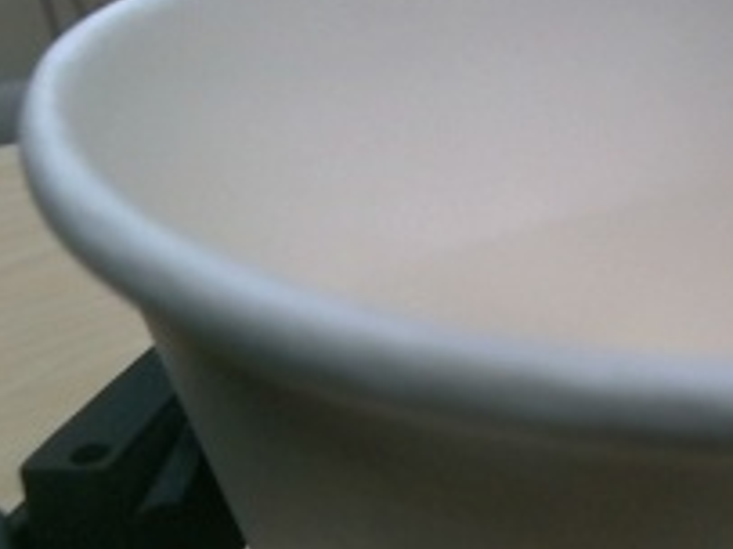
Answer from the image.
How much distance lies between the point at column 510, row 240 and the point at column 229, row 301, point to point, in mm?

63 millimetres.

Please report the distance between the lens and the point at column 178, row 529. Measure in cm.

7.3 centimetres.

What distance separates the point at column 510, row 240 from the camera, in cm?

9.7 centimetres.

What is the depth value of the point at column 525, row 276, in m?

0.098 metres.

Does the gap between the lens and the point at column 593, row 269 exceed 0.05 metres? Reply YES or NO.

YES.

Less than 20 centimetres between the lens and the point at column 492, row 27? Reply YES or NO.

YES.

